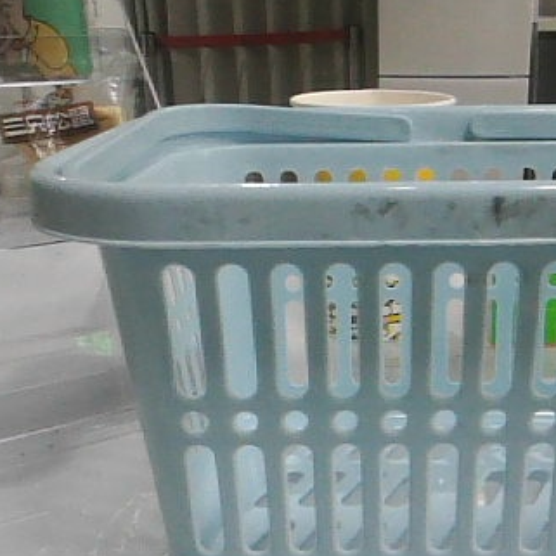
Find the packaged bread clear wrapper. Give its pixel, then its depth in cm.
(0, 132), 54.9 cm
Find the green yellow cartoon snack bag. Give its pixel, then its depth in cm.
(38, 32), 58.6 cm
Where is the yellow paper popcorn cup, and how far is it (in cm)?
(355, 96), 68.0 cm
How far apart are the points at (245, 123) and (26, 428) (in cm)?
22.8
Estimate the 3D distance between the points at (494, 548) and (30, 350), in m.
0.437
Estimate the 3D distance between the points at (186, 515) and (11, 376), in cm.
31.8
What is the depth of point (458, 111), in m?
0.476
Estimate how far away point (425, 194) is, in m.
0.268
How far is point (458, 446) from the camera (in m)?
0.331
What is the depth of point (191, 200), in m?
0.267
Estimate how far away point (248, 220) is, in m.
0.270
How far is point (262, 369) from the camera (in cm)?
31.5
